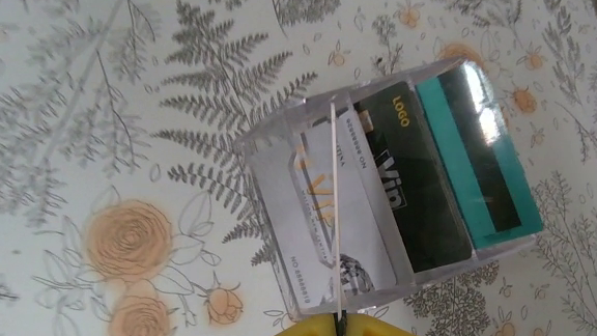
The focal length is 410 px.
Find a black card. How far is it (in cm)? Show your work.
Position in the image: (436, 239)
Edges: (381, 91), (444, 263)
Size in pixels = √((444 − 381)² + (263 − 91)²) = 183 px
Actual size ≈ 8.9 cm
Distance from the camera = focal length × actual size ÷ size in pixels = 410 × 8.9 ÷ 183 = 19.9 cm
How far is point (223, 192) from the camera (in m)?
0.219
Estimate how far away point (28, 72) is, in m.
0.201
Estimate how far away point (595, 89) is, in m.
0.328
